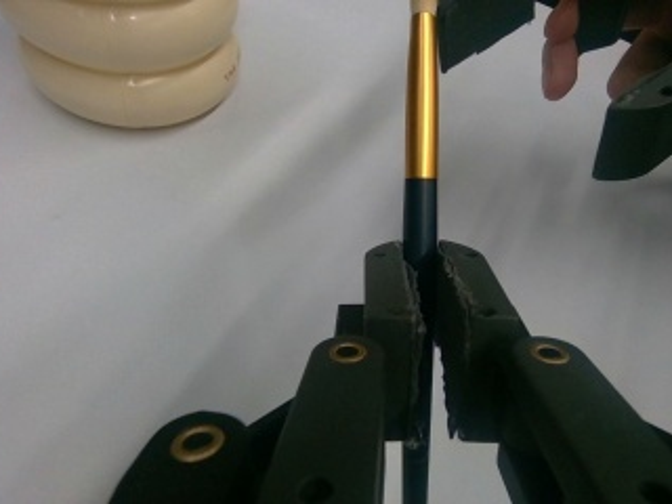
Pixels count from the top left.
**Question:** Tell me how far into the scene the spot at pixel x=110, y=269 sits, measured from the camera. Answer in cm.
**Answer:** About 20.3 cm.

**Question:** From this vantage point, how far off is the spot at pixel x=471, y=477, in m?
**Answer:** Somewhere near 0.177 m.

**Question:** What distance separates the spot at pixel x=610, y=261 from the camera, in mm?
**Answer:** Its depth is about 246 mm.

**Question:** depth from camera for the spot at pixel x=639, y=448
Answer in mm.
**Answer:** 46 mm from the camera.

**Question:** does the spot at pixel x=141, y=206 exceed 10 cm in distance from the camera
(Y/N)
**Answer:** Y.

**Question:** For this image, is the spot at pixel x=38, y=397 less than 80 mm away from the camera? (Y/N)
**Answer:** N.

